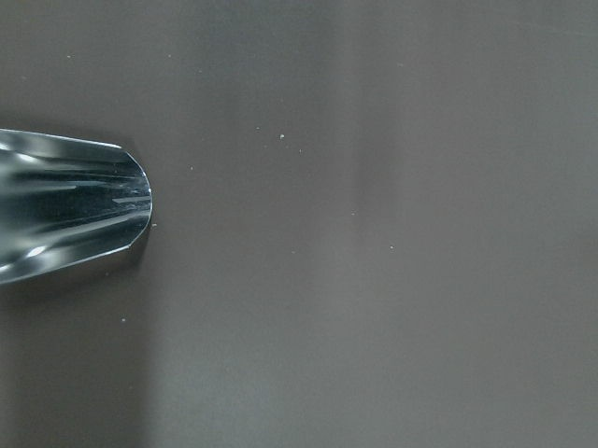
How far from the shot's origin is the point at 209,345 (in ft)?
1.06

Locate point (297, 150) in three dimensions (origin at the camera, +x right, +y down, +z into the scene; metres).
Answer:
(-0.002, -0.055, 0.329)

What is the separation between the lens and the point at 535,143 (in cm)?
35.4

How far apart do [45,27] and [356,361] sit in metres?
0.34

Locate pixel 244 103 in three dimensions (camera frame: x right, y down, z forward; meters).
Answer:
(-0.042, -0.090, 0.323)

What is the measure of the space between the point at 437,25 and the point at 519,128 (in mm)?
106

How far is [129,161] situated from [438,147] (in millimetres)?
235

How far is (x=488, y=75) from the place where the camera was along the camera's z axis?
34.8cm

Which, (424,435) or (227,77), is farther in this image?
(424,435)

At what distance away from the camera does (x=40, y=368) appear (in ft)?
1.01

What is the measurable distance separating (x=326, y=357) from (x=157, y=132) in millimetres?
212

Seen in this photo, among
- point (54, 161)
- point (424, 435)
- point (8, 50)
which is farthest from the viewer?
point (424, 435)

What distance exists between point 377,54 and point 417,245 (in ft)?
0.50

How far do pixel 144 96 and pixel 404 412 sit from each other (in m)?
0.31

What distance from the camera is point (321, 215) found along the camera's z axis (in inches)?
13.06

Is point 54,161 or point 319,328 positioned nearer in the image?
point 54,161

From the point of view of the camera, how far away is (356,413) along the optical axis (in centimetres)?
33.7

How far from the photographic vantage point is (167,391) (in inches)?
12.53

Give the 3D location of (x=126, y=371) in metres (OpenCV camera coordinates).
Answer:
(-0.126, 0.108, 0.314)

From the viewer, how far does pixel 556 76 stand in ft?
1.17

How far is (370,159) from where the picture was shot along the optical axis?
336 mm

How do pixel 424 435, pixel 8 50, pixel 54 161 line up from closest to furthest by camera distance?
pixel 54 161, pixel 8 50, pixel 424 435

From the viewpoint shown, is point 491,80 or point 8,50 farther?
point 491,80
